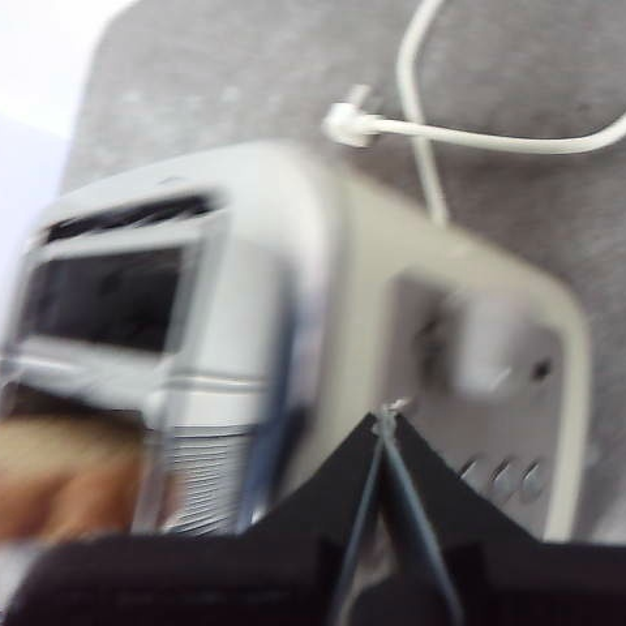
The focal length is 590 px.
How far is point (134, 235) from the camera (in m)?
0.215
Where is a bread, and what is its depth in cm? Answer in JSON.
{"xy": [51, 479], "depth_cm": 17.4}
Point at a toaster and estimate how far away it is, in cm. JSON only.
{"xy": [234, 300], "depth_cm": 16.6}
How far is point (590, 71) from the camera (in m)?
0.312
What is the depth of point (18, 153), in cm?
87.7
